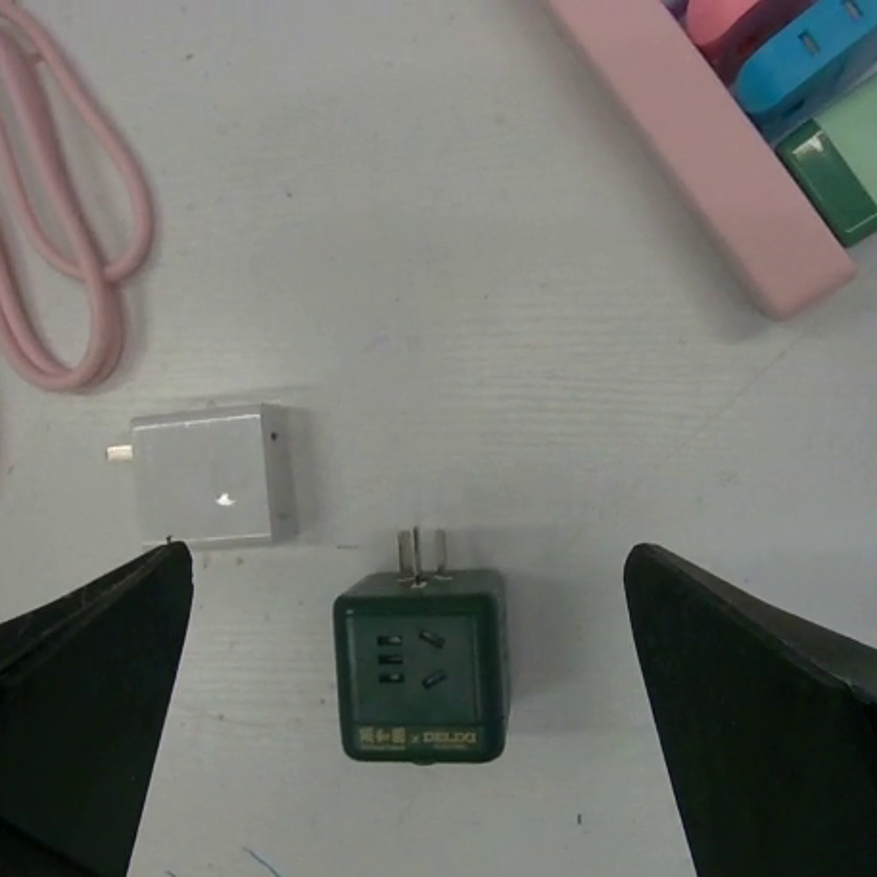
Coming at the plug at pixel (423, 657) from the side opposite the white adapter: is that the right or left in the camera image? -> Right
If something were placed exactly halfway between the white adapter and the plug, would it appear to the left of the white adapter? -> No
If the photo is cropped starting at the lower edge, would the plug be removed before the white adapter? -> Yes
